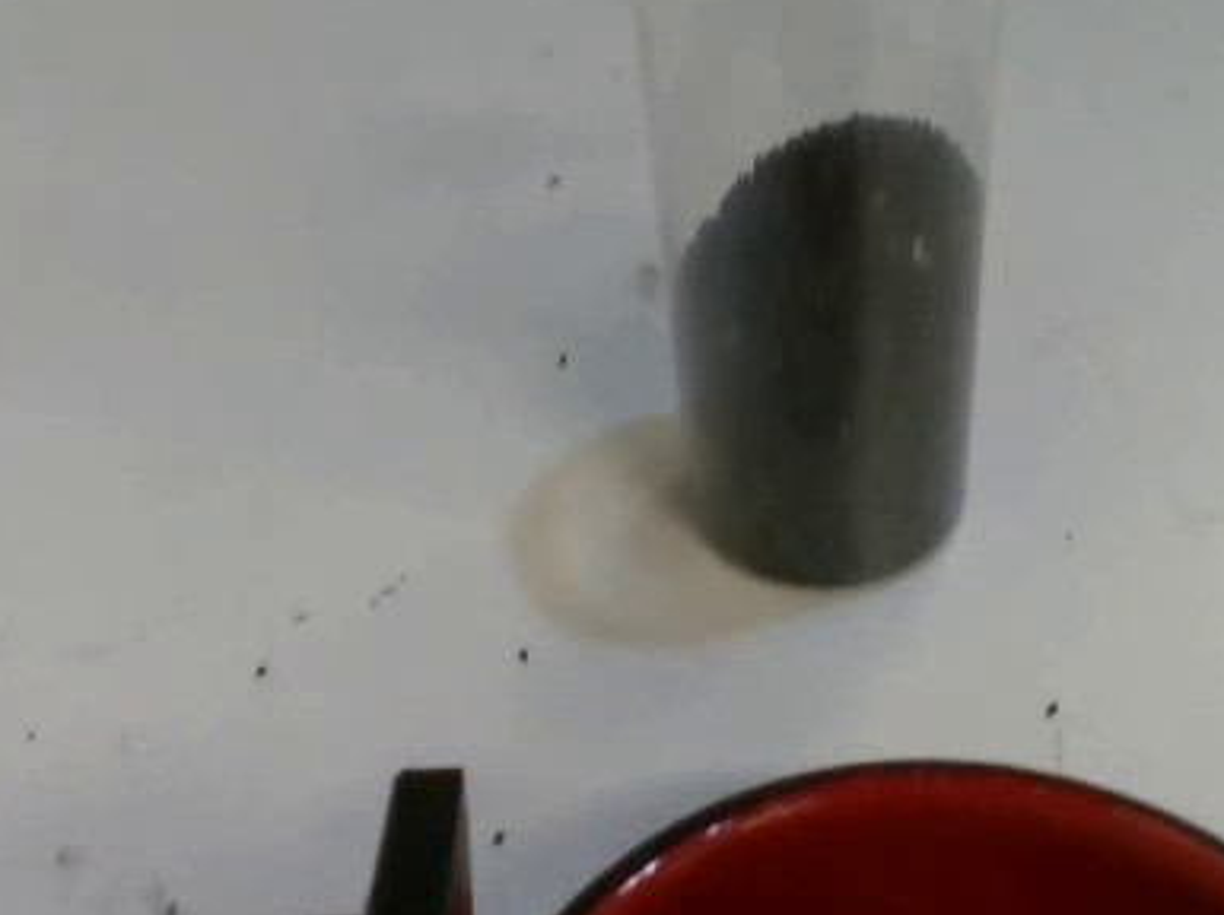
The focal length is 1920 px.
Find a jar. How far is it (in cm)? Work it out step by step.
Position in the image: (863, 300)
Edge pixels: (653, 155), (987, 155)
Apparent size = 987 - 653 = 334 px
Actual size ≈ 6.1 cm
Distance from the camera = focal length × actual size / apparent size = 1920 × 6.1 / 334 = 35.1 cm
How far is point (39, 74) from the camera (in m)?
0.607
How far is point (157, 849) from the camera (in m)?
0.414
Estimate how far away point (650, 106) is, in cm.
35.5
